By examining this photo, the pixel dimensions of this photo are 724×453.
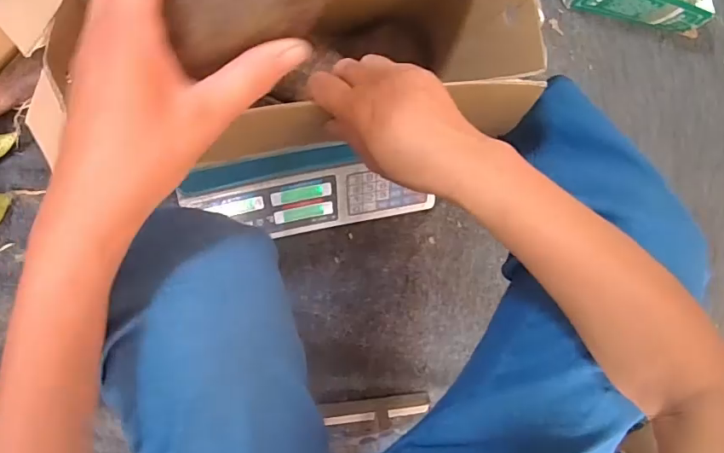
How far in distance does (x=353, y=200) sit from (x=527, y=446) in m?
0.400

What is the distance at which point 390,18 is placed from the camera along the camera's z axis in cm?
55.6

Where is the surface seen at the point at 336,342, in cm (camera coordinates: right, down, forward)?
(-3.5, 16.1, 71.7)

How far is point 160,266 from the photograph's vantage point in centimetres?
23.8

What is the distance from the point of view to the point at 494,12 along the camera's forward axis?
1.516 ft

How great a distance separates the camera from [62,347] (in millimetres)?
182

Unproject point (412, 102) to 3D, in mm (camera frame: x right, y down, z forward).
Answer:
(33, -78, 324)

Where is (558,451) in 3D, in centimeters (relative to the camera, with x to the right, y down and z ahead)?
(16.0, 16.8, 36.6)

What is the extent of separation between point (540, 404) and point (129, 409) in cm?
29.2

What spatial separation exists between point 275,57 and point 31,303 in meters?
0.149

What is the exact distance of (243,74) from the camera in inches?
8.43

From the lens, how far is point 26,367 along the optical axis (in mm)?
181

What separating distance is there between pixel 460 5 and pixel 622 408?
418 mm

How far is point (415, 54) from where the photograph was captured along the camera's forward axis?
1.936 ft

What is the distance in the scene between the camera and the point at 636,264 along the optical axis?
0.282 metres

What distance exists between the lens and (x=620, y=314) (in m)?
0.280
